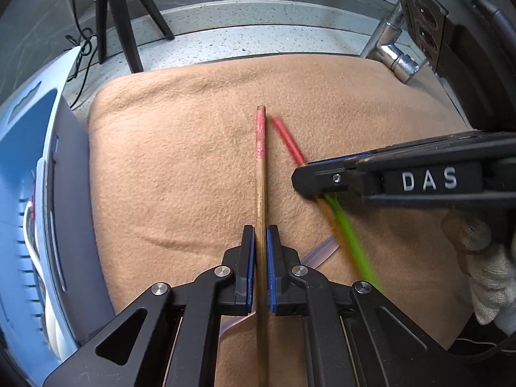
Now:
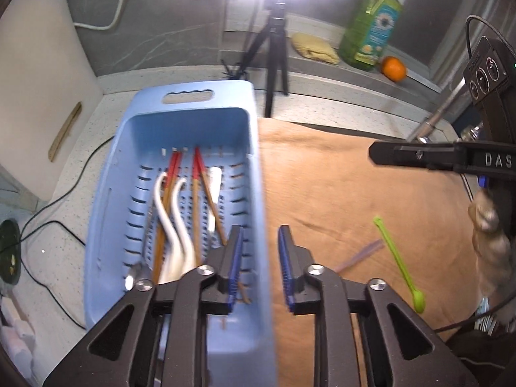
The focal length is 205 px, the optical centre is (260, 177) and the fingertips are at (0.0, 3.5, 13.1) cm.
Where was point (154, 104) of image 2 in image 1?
[3, 129]
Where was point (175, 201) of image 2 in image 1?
[36, 237]
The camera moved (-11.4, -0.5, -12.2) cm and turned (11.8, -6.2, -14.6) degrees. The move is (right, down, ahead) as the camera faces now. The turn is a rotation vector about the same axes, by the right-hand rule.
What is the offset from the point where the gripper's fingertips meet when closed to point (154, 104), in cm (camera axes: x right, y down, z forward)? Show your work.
In image 1: (3, 129)
Lens distortion: too large to triangulate
Depth ~ 24.0 cm
Right of the camera ~ -14.5 cm
Down from the camera ~ -10.0 cm
From the fingertips = (right, down, depth) - fingertips = (-14.5, -10.0, 24.0) - (0.0, 3.5, 13.1) = (-14.5, -13.5, 10.9) cm
Is that point where the fingertips would close? no
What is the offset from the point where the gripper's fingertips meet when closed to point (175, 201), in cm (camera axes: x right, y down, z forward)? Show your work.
In image 1: (36, 237)
Lens distortion: too large to triangulate
Depth ~ 23.6 cm
Right of the camera ~ -10.4 cm
Down from the camera ~ 2.9 cm
From the fingertips = (right, down, depth) - fingertips = (-10.4, 2.9, 23.6) - (0.0, 3.5, 13.1) = (-10.4, -0.6, 10.5) cm
Is that point where the fingertips would close? no
